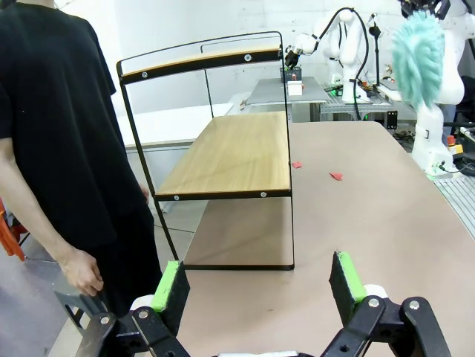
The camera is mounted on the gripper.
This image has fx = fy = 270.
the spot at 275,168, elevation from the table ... 16.2 centimetres.
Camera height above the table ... 34.9 centimetres.
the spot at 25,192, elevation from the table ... 17.9 centimetres.
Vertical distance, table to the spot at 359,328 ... 26.6 centimetres.
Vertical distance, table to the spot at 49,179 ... 17.6 centimetres.
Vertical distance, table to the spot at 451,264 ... 0.0 centimetres.
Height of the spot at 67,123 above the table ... 26.6 centimetres.
